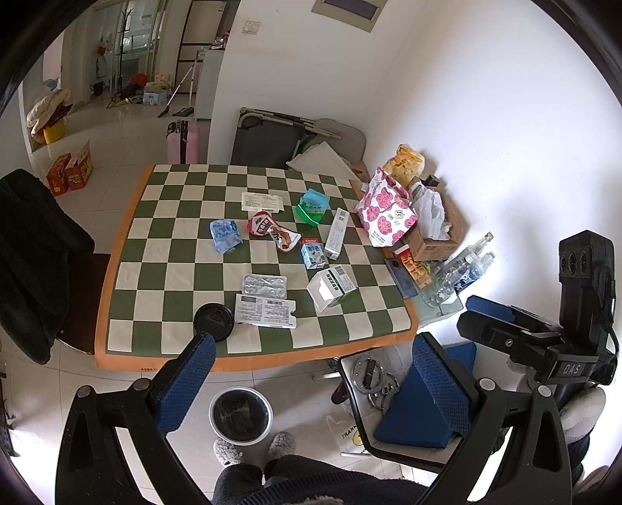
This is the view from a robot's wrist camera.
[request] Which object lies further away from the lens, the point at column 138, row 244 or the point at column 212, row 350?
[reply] The point at column 138, row 244
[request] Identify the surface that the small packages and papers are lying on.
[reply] They are lying on a table with a green and white checkered top.
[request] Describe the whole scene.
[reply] A table with a green and white checked top holds small boxes, wrappers, papers and a round black object. Bags, a box and clear bottles are gathered by the wall on the right, while a person's legs and black robotic equipment show in the foreground. Behind the table, a tiled floor leads to a suitcase and other household items.
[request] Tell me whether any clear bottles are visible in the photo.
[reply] Yes, on the right side.
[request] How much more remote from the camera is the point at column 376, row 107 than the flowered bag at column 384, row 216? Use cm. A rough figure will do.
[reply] 48 cm
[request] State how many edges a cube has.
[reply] A cube has twelve edges.
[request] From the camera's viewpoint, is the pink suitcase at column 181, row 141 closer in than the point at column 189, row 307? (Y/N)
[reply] N
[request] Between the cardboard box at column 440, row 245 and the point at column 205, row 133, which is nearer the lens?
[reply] The cardboard box at column 440, row 245
